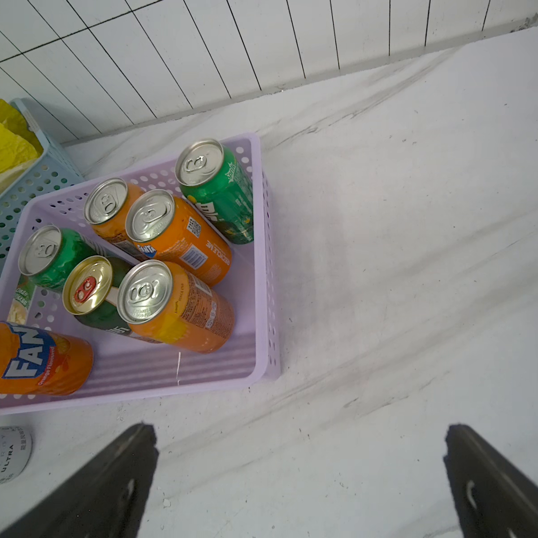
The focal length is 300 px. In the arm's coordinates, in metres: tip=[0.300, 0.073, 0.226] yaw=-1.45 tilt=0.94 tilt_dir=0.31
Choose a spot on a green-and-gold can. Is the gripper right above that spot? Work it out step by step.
Green-and-gold can: pixel (214, 180)
Where the gripper would land: (358, 431)
Error right in the picture ~ -0.113 m
Error up in the picture ~ 0.203 m
Picture right, in the arm's axes = (cos(yaw), sin(yaw)) = (cos(-1.45), sin(-1.45)) = (0.121, -0.993)
Picture up, in the arm's axes = (-sin(yaw), cos(yaw)) = (0.993, 0.121)
Move = error right * picture right + error up * picture up = -0.113 * (0.121, -0.993) + 0.203 * (0.993, 0.121) = (0.188, 0.137) m
Target = tip + move = (0.300, 0.073) + (0.188, 0.137) = (0.488, 0.210) m
Length of the move = sqrt(0.188**2 + 0.137**2) = 0.233 m
Lined up (within 0.02 m)? 0.233 >= 0.02, so no
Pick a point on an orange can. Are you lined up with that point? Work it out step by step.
Orange can: pixel (169, 232)
Where the gripper would land: (358, 431)
Error right in the picture ~ -0.154 m
Error up in the picture ~ 0.156 m
Picture right, in the arm's axes = (cos(yaw), sin(yaw)) = (cos(-1.45), sin(-1.45)) = (0.121, -0.993)
Picture up, in the arm's axes = (-sin(yaw), cos(yaw)) = (0.993, 0.121)
Move = error right * picture right + error up * picture up = -0.154 * (0.121, -0.993) + 0.156 * (0.993, 0.121) = (0.136, 0.172) m
Target = tip + move = (0.300, 0.073) + (0.136, 0.172) = (0.436, 0.245) m
Length of the move = sqrt(0.136**2 + 0.172**2) = 0.219 m
Lined up (within 0.02 m)? 0.219 >= 0.02, so no
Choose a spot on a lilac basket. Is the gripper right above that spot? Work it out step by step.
Lilac basket: pixel (136, 368)
Where the gripper would land: (358, 431)
Error right in the picture ~ -0.262 m
Error up in the picture ~ 0.060 m
Picture right, in the arm's axes = (cos(yaw), sin(yaw)) = (cos(-1.45), sin(-1.45)) = (0.121, -0.993)
Picture up, in the arm's axes = (-sin(yaw), cos(yaw)) = (0.993, 0.121)
Move = error right * picture right + error up * picture up = -0.262 * (0.121, -0.993) + 0.060 * (0.993, 0.121) = (0.028, 0.267) m
Target = tip + move = (0.300, 0.073) + (0.028, 0.267) = (0.328, 0.340) m
Length of the move = sqrt(0.028**2 + 0.267**2) = 0.268 m
Lined up (within 0.02 m)? 0.268 >= 0.02, so no
